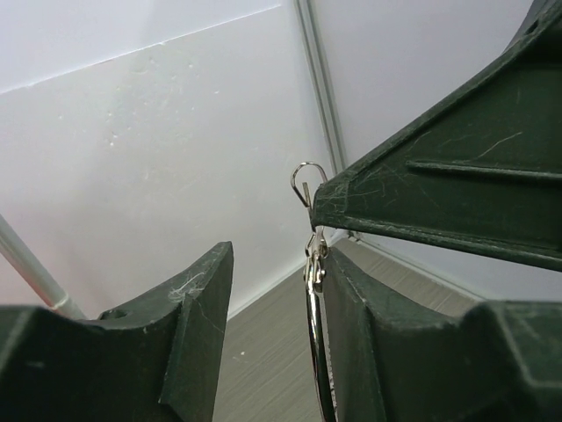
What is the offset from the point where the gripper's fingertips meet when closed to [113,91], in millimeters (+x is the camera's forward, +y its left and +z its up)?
(414, 275, 216)

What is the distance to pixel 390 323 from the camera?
0.212 feet

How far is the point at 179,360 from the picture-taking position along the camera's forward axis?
0.252ft

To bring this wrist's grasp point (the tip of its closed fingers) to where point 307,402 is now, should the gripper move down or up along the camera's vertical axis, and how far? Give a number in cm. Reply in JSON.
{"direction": "down", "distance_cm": 30.4}

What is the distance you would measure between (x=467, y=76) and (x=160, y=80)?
502mm

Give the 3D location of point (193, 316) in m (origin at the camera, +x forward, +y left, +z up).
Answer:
(0.088, 0.022, -0.027)

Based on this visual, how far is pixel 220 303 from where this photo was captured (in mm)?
125

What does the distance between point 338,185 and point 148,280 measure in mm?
660

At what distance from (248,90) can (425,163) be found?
641 millimetres

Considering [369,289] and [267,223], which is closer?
[369,289]

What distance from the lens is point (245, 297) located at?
828 millimetres

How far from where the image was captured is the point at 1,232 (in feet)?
1.034

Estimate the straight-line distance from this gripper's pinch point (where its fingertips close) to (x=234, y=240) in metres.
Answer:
0.636

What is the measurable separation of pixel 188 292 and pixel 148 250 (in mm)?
631

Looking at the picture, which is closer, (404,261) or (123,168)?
(123,168)

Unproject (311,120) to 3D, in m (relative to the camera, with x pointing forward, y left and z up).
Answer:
(0.798, -0.070, 0.212)

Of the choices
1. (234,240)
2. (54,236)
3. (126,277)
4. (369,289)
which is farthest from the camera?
(234,240)

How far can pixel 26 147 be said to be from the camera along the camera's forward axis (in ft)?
1.714

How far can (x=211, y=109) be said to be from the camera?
2.166 feet

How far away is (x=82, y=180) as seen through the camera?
57.7 cm

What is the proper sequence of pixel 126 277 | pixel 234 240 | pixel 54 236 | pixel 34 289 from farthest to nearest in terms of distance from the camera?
pixel 234 240 > pixel 126 277 > pixel 54 236 > pixel 34 289

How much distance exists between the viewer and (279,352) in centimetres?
67.8

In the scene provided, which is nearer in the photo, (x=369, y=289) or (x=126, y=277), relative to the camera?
(x=369, y=289)

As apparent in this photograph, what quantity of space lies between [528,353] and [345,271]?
7.8cm

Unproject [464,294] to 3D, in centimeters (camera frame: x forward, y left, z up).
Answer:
(67.2, -36.0, -16.0)

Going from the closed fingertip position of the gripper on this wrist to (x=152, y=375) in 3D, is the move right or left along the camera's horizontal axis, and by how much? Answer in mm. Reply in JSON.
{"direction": "left", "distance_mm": 21}

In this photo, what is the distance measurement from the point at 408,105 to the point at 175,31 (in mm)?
435
